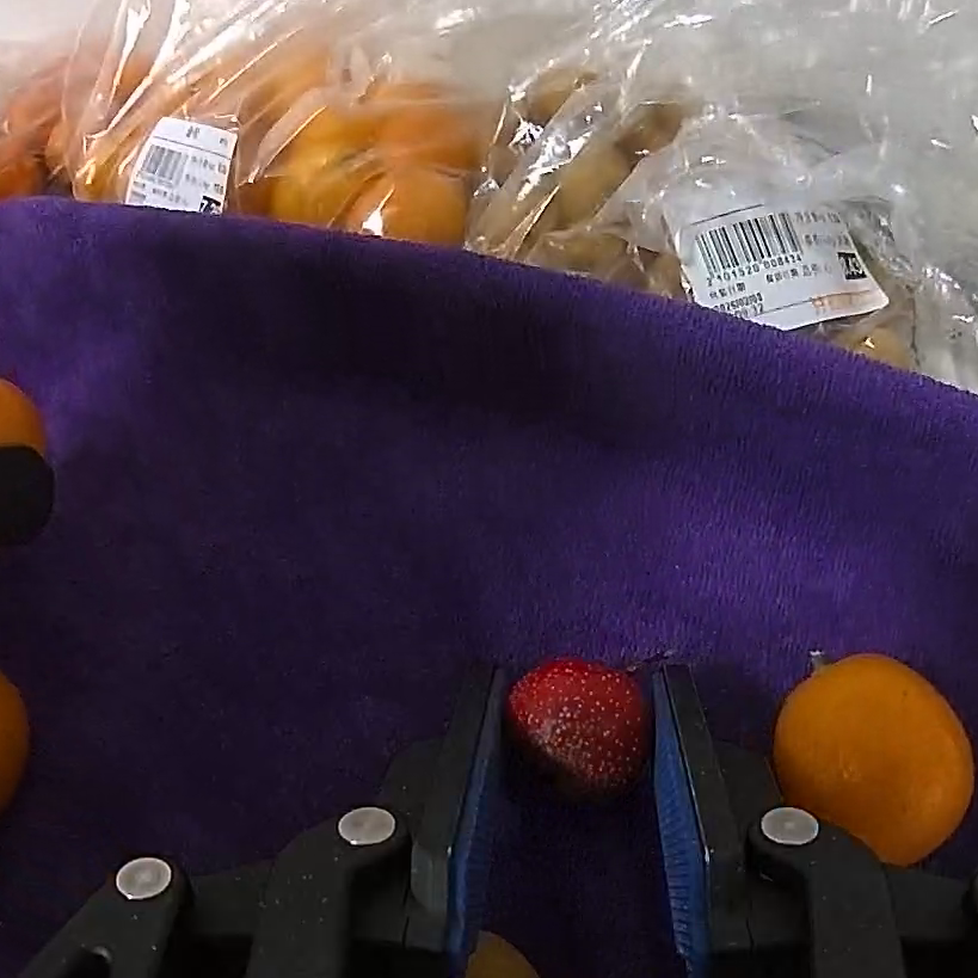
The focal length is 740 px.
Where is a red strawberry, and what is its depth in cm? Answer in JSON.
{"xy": [579, 713], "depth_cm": 10.7}
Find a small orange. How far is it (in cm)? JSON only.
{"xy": [872, 751], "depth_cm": 9.9}
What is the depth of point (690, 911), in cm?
7.0
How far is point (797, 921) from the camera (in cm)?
6.4
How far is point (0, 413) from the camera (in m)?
0.12
